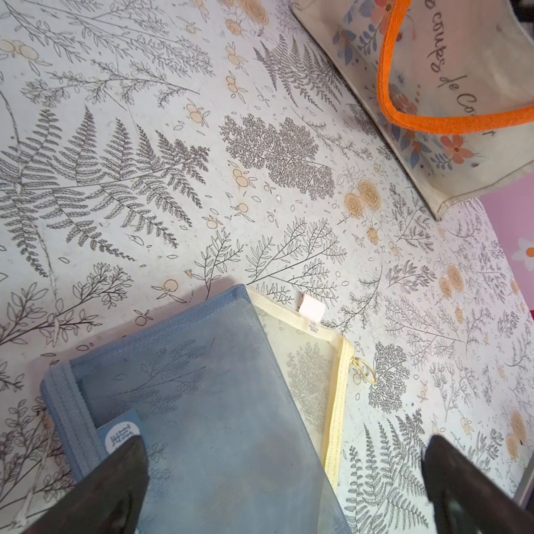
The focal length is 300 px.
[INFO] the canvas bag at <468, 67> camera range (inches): 11.0
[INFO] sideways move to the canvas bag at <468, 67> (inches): right by 6.6
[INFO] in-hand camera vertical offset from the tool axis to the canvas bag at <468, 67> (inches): up by 5.0
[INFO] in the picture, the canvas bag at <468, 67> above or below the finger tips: above
